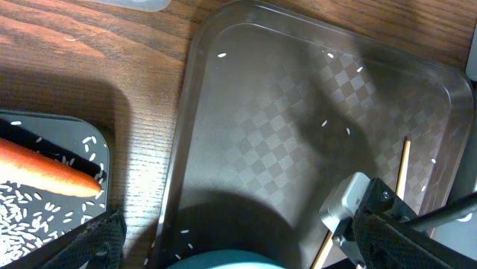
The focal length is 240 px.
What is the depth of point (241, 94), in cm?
21.1
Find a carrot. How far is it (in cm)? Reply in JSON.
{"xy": [28, 168], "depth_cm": 16.9}
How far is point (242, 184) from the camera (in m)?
0.23
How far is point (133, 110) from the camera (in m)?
0.20
